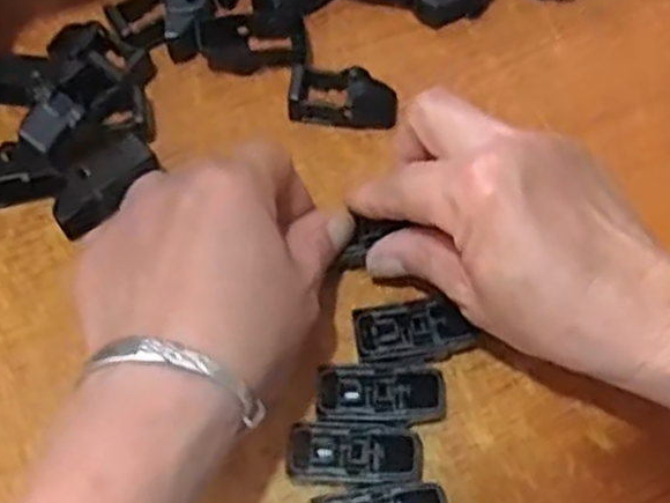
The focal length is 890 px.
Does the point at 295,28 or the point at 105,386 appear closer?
the point at 105,386

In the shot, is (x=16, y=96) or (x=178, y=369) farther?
(x=16, y=96)

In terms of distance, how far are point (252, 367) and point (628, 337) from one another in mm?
124

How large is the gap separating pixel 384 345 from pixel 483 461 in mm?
61

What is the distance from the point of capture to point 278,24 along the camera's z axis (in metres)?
0.428

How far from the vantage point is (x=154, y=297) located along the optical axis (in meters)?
0.291

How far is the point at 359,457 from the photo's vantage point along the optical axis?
33.8 cm

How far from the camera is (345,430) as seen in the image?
13.44 inches

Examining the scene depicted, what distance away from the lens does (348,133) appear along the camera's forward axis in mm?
415

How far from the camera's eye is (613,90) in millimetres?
420

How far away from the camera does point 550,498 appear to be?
0.345m

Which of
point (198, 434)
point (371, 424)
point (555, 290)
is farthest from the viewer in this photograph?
point (371, 424)

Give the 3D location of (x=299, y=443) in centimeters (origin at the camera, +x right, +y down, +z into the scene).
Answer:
(-1.3, 7.3, 34.0)

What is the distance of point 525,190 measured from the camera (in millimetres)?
299

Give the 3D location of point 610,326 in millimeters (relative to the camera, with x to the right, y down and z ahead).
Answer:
(91, 25, 292)

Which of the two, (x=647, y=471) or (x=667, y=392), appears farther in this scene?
(x=647, y=471)

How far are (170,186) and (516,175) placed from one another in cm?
12.2

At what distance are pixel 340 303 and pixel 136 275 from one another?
104mm

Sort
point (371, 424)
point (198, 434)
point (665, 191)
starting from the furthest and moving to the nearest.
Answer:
point (665, 191)
point (371, 424)
point (198, 434)

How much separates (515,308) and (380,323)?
0.230ft

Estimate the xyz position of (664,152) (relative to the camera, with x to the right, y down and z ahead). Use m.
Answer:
(0.154, -0.047, 0.412)

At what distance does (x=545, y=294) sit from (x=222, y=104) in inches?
7.68

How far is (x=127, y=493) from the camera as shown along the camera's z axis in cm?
25.1
